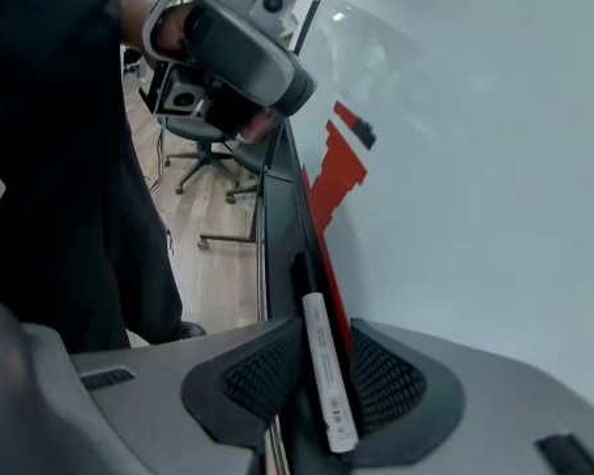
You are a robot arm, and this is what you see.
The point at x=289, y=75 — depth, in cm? About 7 cm.
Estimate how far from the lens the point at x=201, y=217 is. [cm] About 124 cm.
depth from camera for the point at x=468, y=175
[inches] About 2 in.
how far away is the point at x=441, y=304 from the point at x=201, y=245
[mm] About 1138 mm.
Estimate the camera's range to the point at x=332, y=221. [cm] About 16 cm.
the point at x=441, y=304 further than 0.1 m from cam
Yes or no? No.
